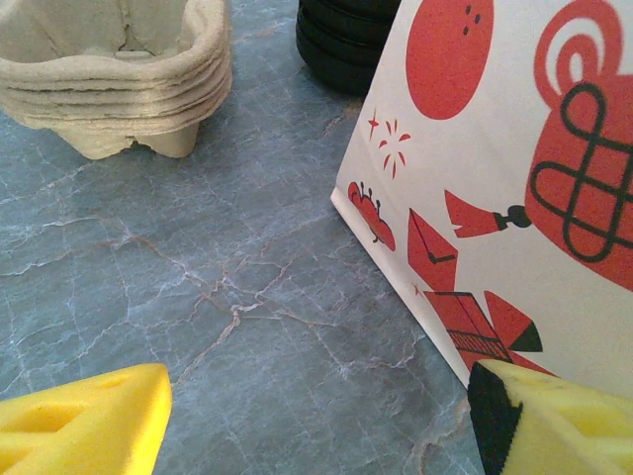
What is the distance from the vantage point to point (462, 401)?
16.2 centimetres

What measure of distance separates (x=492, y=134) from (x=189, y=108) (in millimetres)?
122

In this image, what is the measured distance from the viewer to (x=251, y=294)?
0.178 m

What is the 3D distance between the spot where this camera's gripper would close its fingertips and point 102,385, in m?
0.047

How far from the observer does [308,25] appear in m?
0.230

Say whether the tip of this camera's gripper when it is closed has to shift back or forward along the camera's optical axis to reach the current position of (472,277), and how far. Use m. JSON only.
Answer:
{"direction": "forward", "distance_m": 0.037}

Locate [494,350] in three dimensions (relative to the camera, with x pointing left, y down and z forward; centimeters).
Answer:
(-6.3, 3.9, 13.4)

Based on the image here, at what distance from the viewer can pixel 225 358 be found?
0.162 metres

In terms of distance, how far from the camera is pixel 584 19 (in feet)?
0.267

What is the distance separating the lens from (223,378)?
0.518ft

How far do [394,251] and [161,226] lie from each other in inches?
4.46

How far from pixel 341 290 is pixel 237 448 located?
3.10 inches

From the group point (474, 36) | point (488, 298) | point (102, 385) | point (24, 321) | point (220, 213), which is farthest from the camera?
point (220, 213)

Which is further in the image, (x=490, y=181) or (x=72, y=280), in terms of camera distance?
(x=72, y=280)

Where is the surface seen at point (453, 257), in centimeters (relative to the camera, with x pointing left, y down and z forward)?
(-4.9, 0.7, 13.5)

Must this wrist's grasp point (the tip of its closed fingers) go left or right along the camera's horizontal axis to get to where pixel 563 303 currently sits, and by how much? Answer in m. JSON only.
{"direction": "right", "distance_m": 0.067}

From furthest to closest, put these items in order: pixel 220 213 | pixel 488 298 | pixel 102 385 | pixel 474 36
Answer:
1. pixel 220 213
2. pixel 488 298
3. pixel 474 36
4. pixel 102 385

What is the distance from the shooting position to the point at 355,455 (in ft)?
0.485

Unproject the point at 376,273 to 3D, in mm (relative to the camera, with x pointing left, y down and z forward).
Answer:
(-32, 17, 190)

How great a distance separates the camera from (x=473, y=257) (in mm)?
127

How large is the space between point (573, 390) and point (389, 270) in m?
0.107

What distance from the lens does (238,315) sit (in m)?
0.172

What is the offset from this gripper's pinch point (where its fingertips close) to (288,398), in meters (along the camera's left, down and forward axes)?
(0.011, 0.030, 0.063)

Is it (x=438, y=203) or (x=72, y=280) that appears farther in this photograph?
(x=72, y=280)

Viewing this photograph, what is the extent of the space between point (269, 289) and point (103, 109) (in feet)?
0.336

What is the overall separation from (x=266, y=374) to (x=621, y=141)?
13.9 centimetres

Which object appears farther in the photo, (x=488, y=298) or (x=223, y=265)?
(x=223, y=265)
